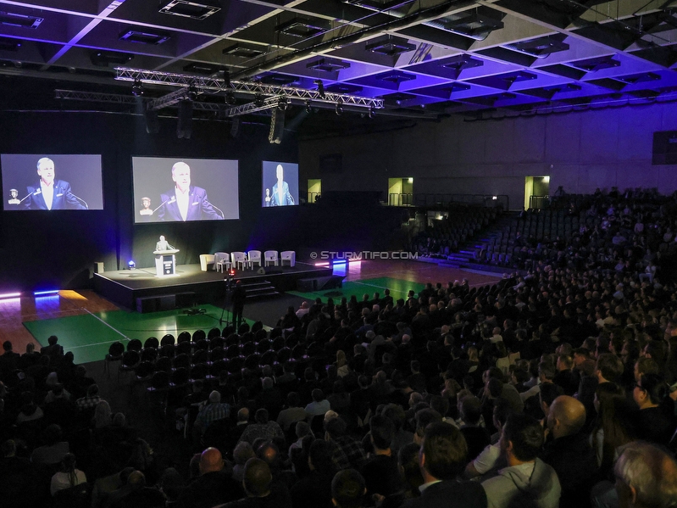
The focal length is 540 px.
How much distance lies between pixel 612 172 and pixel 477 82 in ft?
29.4

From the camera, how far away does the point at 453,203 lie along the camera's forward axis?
87.4 ft

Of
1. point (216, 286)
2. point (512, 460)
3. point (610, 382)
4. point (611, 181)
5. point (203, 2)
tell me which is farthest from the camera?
point (611, 181)

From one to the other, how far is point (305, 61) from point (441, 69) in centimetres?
400

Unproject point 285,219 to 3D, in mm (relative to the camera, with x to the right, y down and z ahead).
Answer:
(-2258, -1482, 23083)

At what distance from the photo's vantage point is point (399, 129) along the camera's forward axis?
29976 millimetres

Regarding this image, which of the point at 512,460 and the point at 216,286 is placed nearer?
the point at 512,460

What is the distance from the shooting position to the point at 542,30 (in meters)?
11.3

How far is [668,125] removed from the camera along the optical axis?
801 inches

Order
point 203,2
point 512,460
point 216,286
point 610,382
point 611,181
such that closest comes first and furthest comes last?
point 512,460, point 610,382, point 203,2, point 216,286, point 611,181

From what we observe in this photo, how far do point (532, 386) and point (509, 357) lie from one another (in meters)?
2.08

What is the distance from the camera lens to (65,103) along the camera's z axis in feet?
57.9

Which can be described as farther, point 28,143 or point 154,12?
point 28,143

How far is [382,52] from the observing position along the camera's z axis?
43.7ft

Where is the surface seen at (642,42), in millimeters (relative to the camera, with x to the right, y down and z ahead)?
(7039, -4883, 12127)

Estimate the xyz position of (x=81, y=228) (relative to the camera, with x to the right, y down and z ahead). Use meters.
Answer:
(-8.56, -0.85, 18.44)

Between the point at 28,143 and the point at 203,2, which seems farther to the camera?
the point at 28,143

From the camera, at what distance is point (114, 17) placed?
10.2 metres

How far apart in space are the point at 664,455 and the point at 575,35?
36.8 feet

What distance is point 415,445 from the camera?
2945mm

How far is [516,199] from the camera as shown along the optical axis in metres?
25.6

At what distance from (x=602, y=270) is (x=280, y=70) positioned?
11.2 meters

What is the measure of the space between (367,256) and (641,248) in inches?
485
